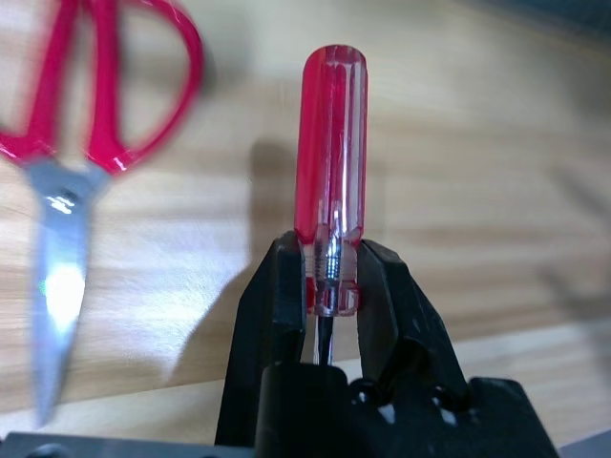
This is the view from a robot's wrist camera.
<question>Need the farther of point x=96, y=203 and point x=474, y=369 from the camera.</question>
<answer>point x=474, y=369</answer>
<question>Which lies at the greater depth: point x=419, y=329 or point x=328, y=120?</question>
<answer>point x=328, y=120</answer>
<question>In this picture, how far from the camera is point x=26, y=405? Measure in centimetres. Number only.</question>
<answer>10.7</answer>
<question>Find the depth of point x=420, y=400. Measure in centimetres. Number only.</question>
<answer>6.1</answer>
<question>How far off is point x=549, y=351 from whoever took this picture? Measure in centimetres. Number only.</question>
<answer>17.1</answer>
